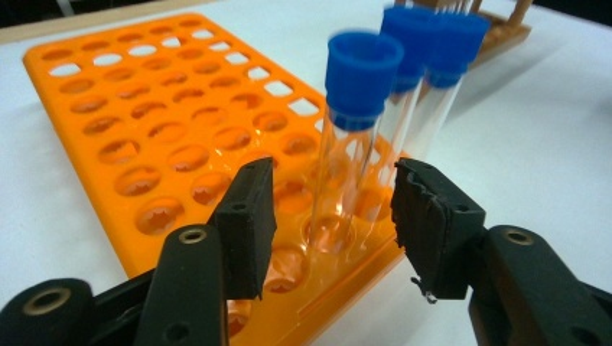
Q1. Length of the straight line joining the orange rack near 145,123 and pixel 194,270 (centimetres)?
A1. 12.1

Q2. Note to self: check how much farther the orange rack near 145,123 is from the camera than pixel 341,179. (Unit: centimetres)
A2. 6.3

Q3. camera-to-pixel 5,144 minus camera-to-pixel 357,313 (centimetres)?
A3. 6.0

Q4. How much further from the camera does pixel 289,199 appear to be than pixel 194,270 (centimetres)?
A4. 7.0

Q5. How far from pixel 5,144 is pixel 289,199 (centimetres)?
A5. 20.9

Q6. At what distance from the camera does pixel 110,78 appear (centimetres)?
A6. 18.6

Q7. What depth does the camera see pixel 541,152 at (centimetres)?
A7. 23.4

Q8. Please compute the straight-line distance between pixel 341,179 and pixel 110,78. (Unit: centimetres)
A8. 16.9

